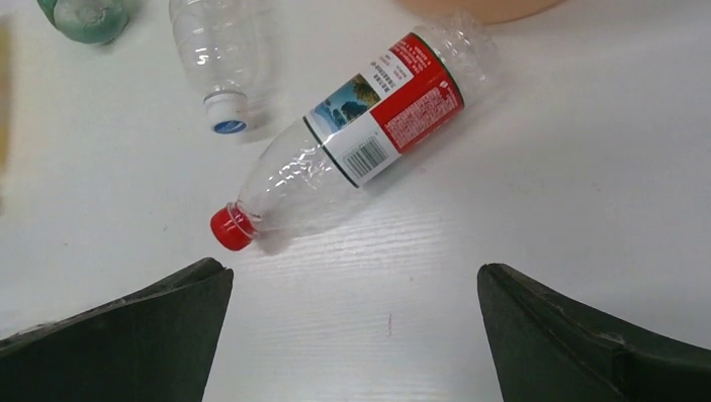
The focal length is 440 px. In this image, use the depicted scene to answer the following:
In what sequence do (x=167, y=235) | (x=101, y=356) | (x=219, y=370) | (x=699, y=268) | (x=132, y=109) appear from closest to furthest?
(x=101, y=356), (x=699, y=268), (x=219, y=370), (x=167, y=235), (x=132, y=109)

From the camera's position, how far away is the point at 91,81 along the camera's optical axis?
1.390ft

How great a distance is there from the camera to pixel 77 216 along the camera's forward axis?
15.71 inches

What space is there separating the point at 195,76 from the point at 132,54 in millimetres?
134

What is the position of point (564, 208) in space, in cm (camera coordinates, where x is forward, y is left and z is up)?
(29.2, -14.1, -0.5)

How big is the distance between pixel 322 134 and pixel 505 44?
15.7cm

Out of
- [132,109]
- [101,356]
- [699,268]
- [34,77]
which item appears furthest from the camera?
[34,77]

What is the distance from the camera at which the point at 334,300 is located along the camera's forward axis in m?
0.32

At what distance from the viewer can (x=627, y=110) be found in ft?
0.96

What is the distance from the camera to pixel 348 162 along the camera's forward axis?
28.0 cm

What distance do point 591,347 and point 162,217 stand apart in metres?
0.36

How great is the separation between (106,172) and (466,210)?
0.32 meters

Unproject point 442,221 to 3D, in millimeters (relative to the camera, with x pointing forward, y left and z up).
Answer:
(311, -62, -15)

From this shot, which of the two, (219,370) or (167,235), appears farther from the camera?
(167,235)

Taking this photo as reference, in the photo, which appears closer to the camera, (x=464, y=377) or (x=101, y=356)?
(x=101, y=356)

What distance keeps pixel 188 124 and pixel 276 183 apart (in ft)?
0.47

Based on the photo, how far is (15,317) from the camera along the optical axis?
0.40 metres

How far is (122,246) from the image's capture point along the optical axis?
380 mm

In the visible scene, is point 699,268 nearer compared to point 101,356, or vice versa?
point 101,356

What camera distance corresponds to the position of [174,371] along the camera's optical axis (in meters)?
0.10

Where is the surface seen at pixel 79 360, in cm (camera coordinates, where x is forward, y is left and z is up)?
(7.0, 4.5, -2.6)

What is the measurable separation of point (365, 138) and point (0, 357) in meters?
0.23

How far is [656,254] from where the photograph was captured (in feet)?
0.89
